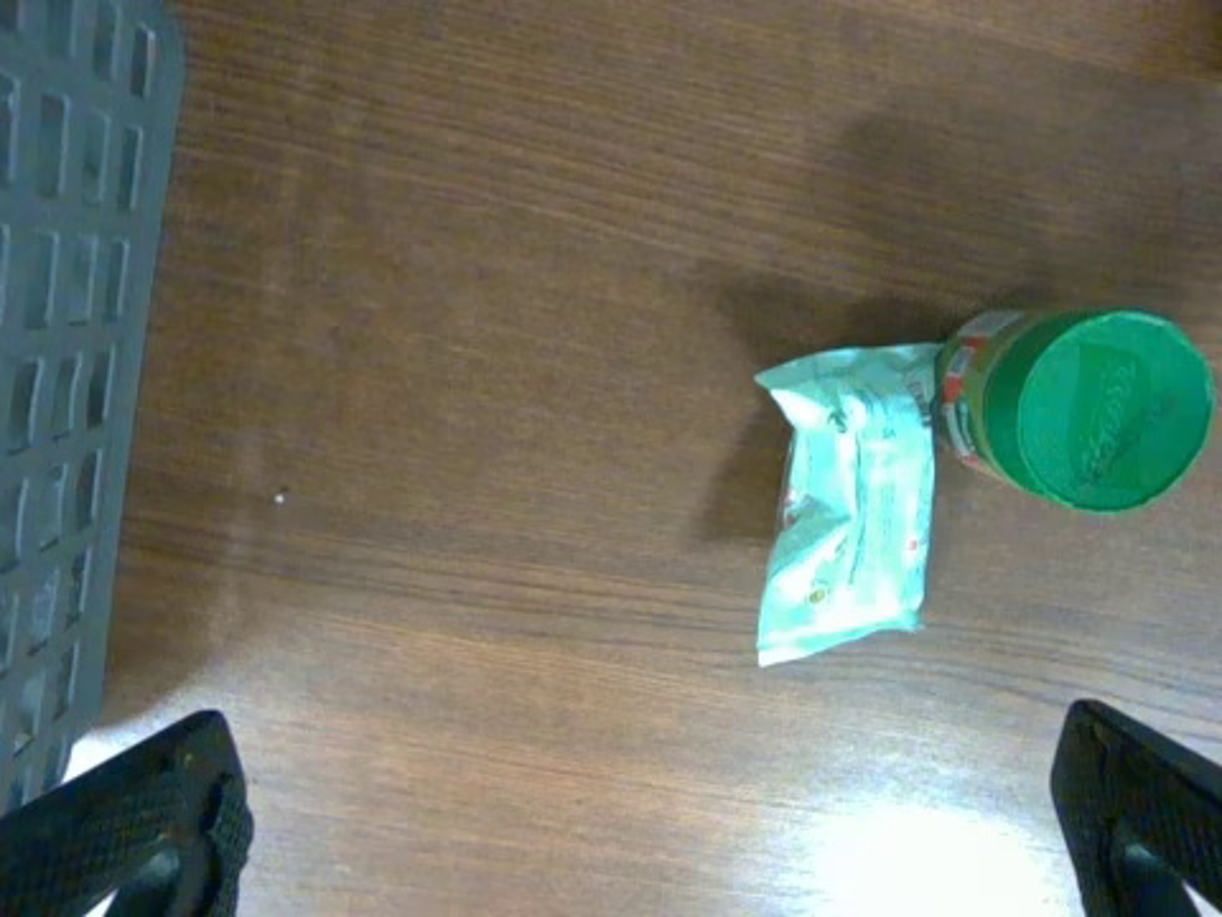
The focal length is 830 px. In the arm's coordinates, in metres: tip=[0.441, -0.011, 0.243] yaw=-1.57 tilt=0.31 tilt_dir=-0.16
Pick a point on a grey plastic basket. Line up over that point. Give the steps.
Grey plastic basket: pixel (3, 92)
Where the gripper would land: (623, 450)
Error right in the image ≈ -0.162 m
Error up in the image ≈ 0.109 m
Image right, in the arm's axes = (cos(yaw), sin(yaw)) = (cos(-1.57), sin(-1.57)) = (0.001, -1.000)
Image up, in the arm's axes = (-sin(yaw), cos(yaw)) = (1.000, 0.001)
Move = error right × image right + error up × image up = -0.162 × (0.001, -1.000) + 0.109 × (1.000, 0.001) = (0.109, 0.162) m
New position = tip + move = (0.441, -0.011) + (0.109, 0.162) = (0.550, 0.151) m
Length of the move = √(0.109² + 0.162²) = 0.195 m
Lined up to begin with (within 0.02 m)? 0.195 ≥ 0.02, so no
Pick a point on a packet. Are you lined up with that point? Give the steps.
Packet: pixel (851, 393)
Where the gripper would land: (623, 450)
Error right in the image ≈ 0.081 m
Error up in the image ≈ 0.027 m
Image right, in the arm's axes = (cos(yaw), sin(yaw)) = (cos(-1.57), sin(-1.57)) = (0.001, -1.000)
Image up, in the arm's axes = (-sin(yaw), cos(yaw)) = (1.000, 0.001)
Move = error right × image right + error up × image up = 0.081 × (0.001, -1.000) + 0.027 × (1.000, 0.001) = (0.027, -0.081) m
New position = tip + move = (0.441, -0.011) + (0.027, -0.081) = (0.468, -0.092) m
Length of the move = √(0.027² + (-0.081)²) = 0.085 m
Lined up (within 0.02 m)? 0.085 ≥ 0.02, so no
